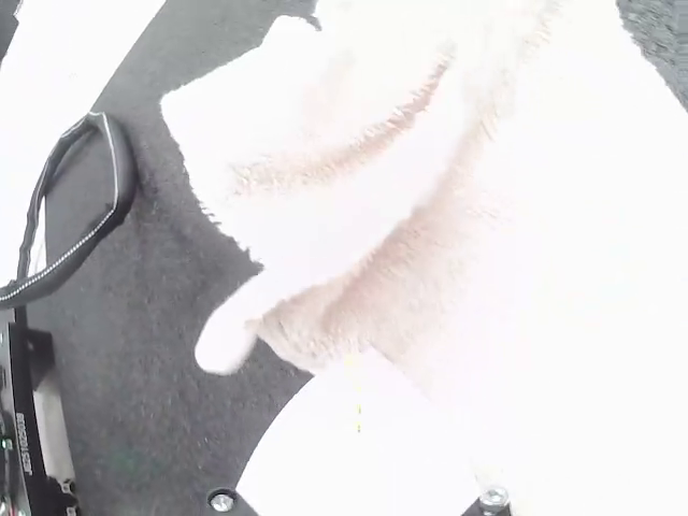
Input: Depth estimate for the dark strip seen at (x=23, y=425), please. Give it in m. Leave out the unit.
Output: 0.322
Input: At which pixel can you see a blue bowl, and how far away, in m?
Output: not in this picture
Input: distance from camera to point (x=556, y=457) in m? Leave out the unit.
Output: 0.140
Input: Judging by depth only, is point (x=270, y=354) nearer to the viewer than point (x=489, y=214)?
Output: no
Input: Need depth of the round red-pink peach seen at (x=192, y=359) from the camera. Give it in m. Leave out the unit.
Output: no round red-pink peach in view
